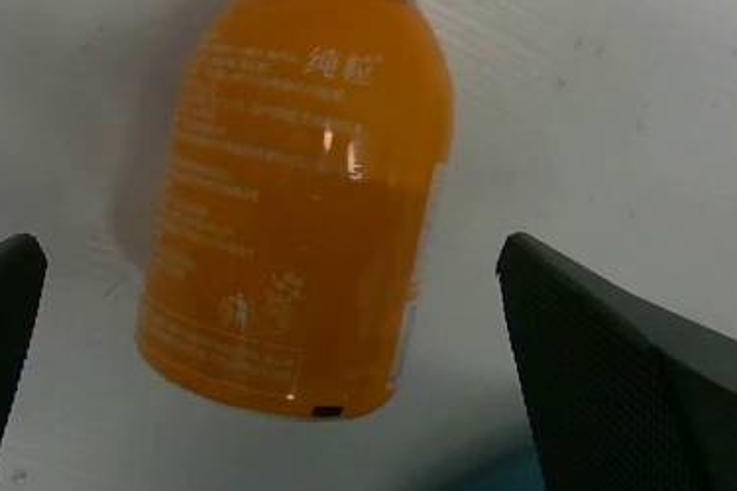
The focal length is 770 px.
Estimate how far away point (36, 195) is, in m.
0.194
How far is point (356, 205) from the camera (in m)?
0.151
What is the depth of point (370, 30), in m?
0.155
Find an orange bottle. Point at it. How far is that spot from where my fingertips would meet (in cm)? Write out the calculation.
Where the fingertips would meet: at (261, 288), depth ≈ 14.8 cm
Orange bottle: at (301, 177), depth ≈ 15.0 cm
Ahead = object depth - fingertip depth = 15.0 - 14.8 = 0.2 cm
Right of the fingertips ≈ 0.8 cm
Down from the fingertips ≈ -2.1 cm
Distance = √(ahead² + right² + down²) = √(0.2² + 0.8² + (-2.1)²) = 2.3 cm
